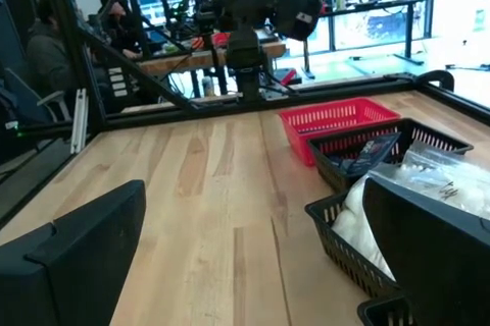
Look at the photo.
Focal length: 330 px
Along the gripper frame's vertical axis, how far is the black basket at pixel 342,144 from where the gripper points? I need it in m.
0.11m down
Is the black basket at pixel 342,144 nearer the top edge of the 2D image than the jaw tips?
yes
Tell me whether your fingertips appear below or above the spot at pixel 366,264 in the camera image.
above
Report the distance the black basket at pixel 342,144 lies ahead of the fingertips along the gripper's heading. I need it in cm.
33cm
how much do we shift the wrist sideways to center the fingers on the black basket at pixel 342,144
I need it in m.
0.14m right
